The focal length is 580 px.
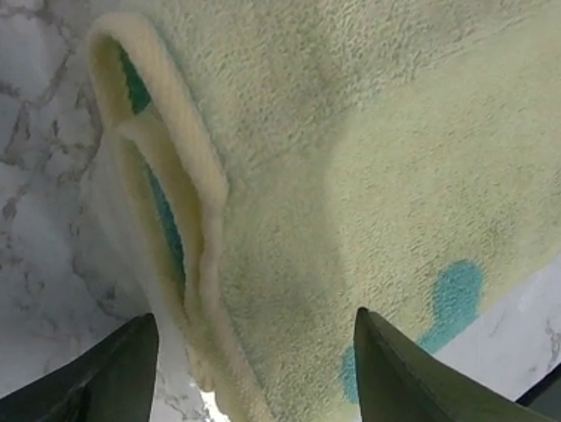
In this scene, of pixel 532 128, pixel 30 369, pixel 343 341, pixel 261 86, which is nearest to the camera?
pixel 261 86

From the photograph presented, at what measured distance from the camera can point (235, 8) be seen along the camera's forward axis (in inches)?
4.16

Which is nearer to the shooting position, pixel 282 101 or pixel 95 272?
pixel 282 101

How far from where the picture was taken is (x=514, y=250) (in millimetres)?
198

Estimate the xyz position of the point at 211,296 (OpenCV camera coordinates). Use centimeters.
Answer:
(-1.5, 1.9, 12.7)

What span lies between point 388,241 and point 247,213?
5.7 centimetres

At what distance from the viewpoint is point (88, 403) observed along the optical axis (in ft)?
0.284

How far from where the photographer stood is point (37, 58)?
0.359 feet

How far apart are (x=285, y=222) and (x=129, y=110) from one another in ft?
0.139

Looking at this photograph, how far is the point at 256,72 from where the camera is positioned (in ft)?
0.353

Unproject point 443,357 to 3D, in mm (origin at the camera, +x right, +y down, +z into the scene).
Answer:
(71, 64, 253)

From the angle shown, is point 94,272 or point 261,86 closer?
point 261,86

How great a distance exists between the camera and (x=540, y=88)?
18.5cm

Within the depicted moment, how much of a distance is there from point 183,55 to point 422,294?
4.29 inches

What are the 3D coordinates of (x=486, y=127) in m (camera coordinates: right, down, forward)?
(0.061, -0.024, 0.176)

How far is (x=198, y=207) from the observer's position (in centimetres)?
11.2

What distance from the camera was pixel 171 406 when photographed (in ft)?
0.545

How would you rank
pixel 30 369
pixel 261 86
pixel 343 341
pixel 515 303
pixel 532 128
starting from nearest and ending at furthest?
pixel 261 86, pixel 30 369, pixel 343 341, pixel 532 128, pixel 515 303

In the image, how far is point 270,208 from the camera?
12.6cm

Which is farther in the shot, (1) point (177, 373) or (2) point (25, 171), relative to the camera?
(1) point (177, 373)

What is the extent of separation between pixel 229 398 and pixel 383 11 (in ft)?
0.317

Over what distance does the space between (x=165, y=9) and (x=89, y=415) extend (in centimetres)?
6.8

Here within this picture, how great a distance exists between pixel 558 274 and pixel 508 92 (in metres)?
0.149
